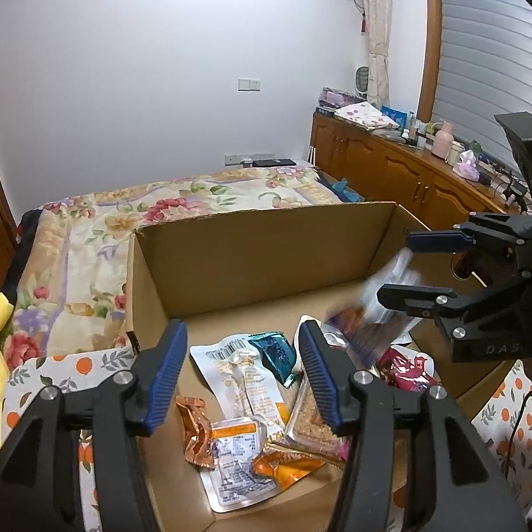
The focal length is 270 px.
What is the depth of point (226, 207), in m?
1.059
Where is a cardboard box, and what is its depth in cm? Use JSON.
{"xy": [244, 272], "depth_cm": 27.8}
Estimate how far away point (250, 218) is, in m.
0.242
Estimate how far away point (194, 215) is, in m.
1.003
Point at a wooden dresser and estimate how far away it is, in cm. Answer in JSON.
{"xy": [383, 170], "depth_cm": 143.4}
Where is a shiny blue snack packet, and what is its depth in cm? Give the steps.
Position in the image: (273, 345)
Endpoints: (263, 365), (291, 345)
Apparent span = √((291 − 263)² + (365 − 345)²) = 34 px
Actual span ≈ 3.4 cm
Distance from the camera = focal length × actual span / apparent span = 270 × 3.4 / 34 = 27.0 cm
